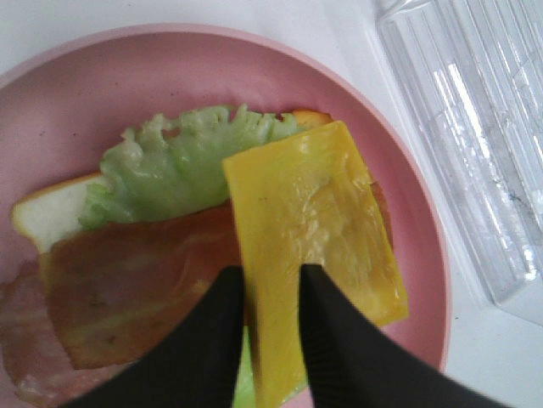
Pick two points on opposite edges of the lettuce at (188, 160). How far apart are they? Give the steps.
True size ≈ 3.6 cm
Endpoints: (182, 113), (196, 210)
Size in the image = √((196 - 182)² + (210 - 113)²) = 98 px
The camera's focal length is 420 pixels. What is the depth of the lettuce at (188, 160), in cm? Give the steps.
Distance from the camera = focal length · true size / size in the image = 420 · 3.6 / 98 = 15.4 cm
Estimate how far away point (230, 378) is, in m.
0.094
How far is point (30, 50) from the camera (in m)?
0.163
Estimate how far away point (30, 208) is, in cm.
13.8
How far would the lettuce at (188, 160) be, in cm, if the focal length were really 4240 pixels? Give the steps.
Distance from the camera = focal length · true size / size in the image = 4240 · 3.6 / 98 = 155.8 cm
